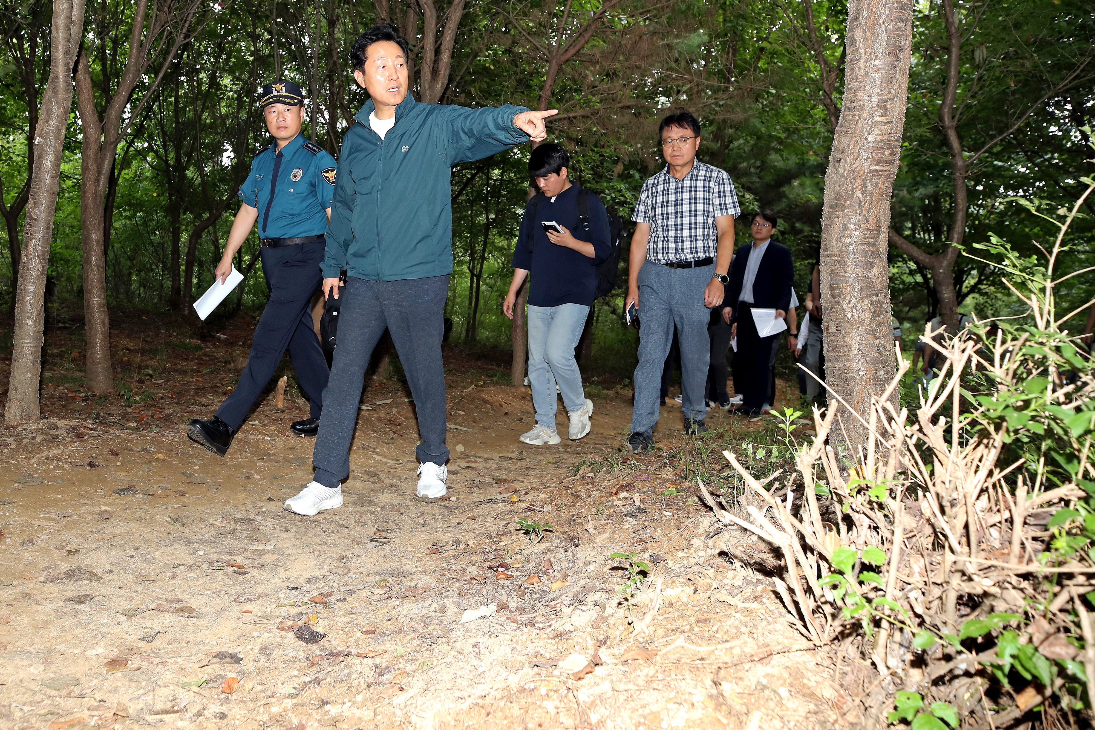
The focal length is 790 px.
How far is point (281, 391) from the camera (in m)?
6.73
